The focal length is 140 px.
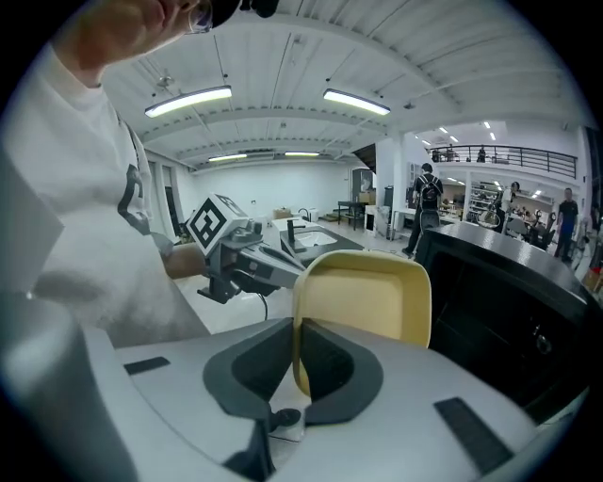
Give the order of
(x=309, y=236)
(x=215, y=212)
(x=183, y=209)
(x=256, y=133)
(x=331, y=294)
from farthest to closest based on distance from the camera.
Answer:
(x=183, y=209), (x=256, y=133), (x=309, y=236), (x=215, y=212), (x=331, y=294)

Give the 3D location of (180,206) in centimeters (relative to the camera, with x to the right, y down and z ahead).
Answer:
(-347.1, -115.1, 340.3)

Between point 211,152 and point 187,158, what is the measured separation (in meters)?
0.746

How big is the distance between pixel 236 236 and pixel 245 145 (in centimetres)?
455.6

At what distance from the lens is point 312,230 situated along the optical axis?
1508 mm

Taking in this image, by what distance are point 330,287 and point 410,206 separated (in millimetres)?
3877

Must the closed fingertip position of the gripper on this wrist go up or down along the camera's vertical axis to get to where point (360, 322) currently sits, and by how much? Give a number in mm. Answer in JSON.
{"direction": "down", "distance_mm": 30}

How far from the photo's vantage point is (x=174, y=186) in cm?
318.6

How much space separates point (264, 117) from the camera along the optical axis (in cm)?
212.2

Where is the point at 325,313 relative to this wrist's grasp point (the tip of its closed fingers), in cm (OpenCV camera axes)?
(3.2, 1.1, 2.2)

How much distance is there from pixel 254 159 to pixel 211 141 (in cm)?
164.0

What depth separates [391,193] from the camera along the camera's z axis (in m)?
3.309

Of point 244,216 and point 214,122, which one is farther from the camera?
point 214,122

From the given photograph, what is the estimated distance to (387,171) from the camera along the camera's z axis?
3.369 meters

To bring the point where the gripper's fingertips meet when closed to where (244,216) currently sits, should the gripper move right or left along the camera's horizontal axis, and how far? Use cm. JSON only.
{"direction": "left", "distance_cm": 7.4}

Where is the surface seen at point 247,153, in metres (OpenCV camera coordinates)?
(-1.603, -2.862, 3.851)

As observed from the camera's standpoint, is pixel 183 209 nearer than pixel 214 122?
No

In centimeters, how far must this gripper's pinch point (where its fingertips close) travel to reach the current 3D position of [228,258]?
12.0

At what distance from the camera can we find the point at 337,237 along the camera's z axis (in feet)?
4.056

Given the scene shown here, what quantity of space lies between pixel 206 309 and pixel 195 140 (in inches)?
151.08

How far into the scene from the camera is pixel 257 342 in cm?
7.6

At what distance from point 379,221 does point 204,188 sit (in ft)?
18.486

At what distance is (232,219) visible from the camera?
0.556 feet

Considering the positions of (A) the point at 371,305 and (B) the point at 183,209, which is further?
(B) the point at 183,209

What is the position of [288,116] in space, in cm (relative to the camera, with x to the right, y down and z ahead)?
(-19.8, -253.2, 221.7)

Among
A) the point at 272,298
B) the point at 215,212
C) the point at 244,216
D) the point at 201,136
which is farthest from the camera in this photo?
the point at 201,136

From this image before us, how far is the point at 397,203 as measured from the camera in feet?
9.557
